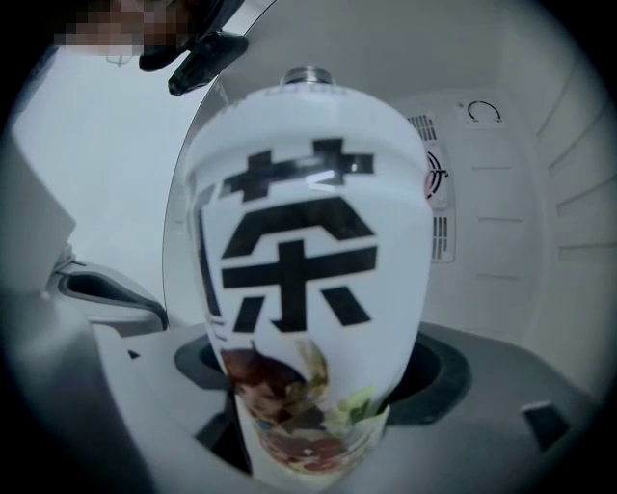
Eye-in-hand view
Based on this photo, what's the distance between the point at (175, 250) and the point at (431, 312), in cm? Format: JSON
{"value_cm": 29.8}

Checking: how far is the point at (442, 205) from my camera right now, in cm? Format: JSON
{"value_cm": 12.8}

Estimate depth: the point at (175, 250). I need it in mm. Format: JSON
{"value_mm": 129}

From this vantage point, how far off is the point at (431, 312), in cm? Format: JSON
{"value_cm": 13.1}

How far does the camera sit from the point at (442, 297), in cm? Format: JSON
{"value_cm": 12.5}

